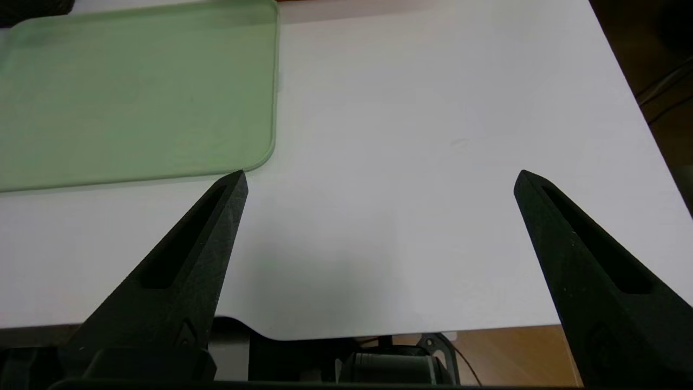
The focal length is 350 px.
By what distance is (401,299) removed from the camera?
1.033ft

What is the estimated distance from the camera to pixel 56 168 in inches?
15.37

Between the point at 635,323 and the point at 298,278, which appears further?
the point at 298,278

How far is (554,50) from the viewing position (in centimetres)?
41.7

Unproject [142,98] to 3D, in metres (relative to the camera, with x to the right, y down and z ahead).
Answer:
(-0.251, -0.119, 0.423)

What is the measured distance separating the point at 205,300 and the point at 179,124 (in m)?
0.375

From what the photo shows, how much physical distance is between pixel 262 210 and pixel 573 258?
30.8 centimetres

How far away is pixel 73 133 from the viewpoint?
0.409m

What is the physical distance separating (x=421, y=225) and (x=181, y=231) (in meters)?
0.277

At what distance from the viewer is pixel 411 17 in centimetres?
45.2

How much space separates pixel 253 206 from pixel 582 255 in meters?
0.318

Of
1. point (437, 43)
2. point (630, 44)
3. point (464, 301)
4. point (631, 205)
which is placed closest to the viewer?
point (464, 301)

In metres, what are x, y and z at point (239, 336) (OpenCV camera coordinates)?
(-0.098, 0.123, 0.310)

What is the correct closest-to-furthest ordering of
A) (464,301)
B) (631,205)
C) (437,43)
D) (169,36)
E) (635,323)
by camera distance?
(635,323) < (464,301) < (631,205) < (437,43) < (169,36)

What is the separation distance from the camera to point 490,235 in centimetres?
33.3

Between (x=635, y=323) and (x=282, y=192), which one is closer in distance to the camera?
(x=635, y=323)

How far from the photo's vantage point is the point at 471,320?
0.304 metres

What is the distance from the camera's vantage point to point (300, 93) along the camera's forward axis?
16.27 inches

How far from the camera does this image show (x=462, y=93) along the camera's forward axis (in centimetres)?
39.9

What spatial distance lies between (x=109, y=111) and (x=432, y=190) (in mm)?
389

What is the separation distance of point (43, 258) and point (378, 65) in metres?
0.415

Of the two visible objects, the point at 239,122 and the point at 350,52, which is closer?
the point at 239,122

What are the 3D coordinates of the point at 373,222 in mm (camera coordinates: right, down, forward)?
(24, 25, 345)
